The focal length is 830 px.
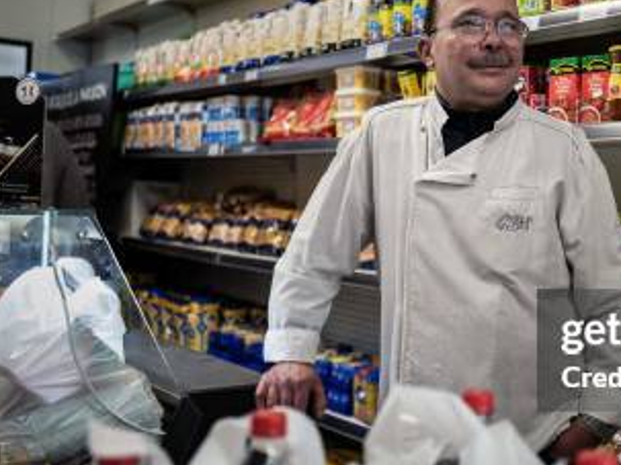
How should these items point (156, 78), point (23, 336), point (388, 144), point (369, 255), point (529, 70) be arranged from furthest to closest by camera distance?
point (156, 78) > point (369, 255) > point (529, 70) > point (388, 144) > point (23, 336)

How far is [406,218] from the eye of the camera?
2.05 meters

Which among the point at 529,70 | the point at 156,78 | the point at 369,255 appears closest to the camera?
the point at 529,70

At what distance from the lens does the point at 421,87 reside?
3.01 metres

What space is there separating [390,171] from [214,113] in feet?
7.54

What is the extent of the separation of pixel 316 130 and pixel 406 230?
1.57 metres

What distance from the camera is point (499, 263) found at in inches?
75.1

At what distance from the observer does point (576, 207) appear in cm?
193

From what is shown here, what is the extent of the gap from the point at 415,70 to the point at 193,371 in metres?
1.62

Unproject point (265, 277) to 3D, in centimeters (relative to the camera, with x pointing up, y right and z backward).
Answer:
(-25, -24, -469)

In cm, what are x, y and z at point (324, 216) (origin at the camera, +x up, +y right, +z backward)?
(4, 4, -213)

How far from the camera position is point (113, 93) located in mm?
5189

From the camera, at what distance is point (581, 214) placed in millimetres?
1920

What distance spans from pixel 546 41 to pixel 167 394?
5.64ft

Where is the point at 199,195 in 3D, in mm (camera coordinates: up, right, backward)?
(233, -677, -5327)

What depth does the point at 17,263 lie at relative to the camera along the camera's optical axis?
2.10 m

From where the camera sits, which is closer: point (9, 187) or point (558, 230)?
point (558, 230)

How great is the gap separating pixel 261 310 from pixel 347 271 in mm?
2308

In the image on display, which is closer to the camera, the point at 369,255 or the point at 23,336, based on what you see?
the point at 23,336

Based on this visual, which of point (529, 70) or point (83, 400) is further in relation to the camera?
point (529, 70)

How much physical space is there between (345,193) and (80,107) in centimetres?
380

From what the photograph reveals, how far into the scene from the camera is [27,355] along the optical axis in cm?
171

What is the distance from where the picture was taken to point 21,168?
241cm
